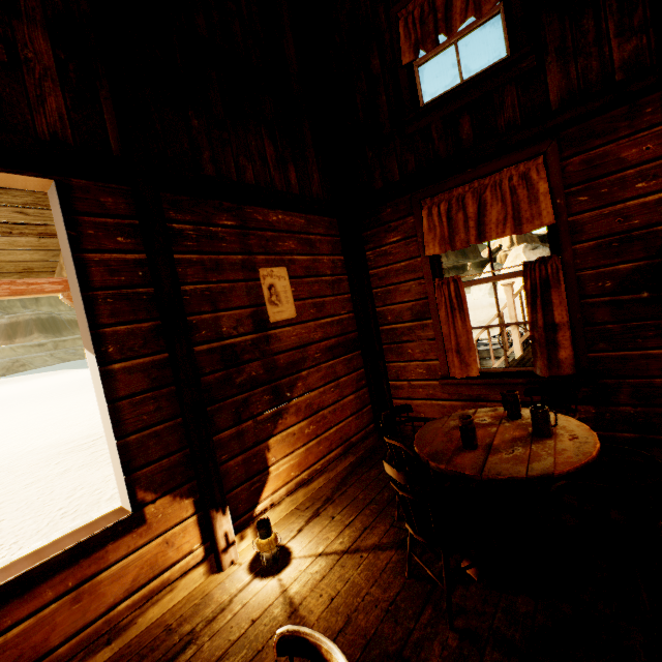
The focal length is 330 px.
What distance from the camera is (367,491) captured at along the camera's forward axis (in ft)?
10.8

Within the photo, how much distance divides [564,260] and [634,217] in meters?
0.55

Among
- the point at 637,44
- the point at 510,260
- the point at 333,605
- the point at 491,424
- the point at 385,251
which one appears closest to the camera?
the point at 333,605

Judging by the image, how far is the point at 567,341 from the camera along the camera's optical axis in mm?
3154

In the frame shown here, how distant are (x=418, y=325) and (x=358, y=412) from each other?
1337 millimetres

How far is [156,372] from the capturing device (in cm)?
244

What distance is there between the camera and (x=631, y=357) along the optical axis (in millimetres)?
2889

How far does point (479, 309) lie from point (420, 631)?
1153 inches

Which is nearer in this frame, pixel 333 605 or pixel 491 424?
pixel 333 605

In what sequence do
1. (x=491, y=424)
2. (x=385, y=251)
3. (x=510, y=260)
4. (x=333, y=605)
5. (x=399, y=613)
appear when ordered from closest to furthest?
1. (x=399, y=613)
2. (x=333, y=605)
3. (x=491, y=424)
4. (x=385, y=251)
5. (x=510, y=260)

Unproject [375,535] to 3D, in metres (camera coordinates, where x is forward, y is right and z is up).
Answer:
(2.65, 0.36, -1.63)

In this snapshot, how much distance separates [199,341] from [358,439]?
2.41 meters

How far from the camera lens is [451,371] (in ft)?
12.8

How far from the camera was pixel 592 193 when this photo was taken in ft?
9.43

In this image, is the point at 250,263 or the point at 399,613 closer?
the point at 399,613

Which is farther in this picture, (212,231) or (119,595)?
(212,231)

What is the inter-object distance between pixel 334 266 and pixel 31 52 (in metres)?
3.00

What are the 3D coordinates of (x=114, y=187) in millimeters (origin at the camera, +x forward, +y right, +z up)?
(2355, -1542, 1019)

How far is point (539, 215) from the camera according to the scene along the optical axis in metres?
3.10

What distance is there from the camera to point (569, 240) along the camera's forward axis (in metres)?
3.01

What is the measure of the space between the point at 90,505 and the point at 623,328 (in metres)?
7.22

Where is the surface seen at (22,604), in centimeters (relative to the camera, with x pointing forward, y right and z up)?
(179, -167, -148)

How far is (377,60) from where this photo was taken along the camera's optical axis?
152 inches
